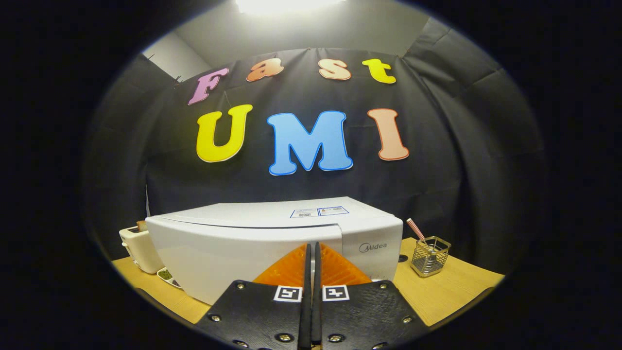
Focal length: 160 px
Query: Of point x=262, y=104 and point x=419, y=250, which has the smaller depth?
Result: Point x=419, y=250
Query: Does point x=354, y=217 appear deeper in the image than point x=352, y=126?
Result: No
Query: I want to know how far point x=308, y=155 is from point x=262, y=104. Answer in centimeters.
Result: Approx. 37.4 cm
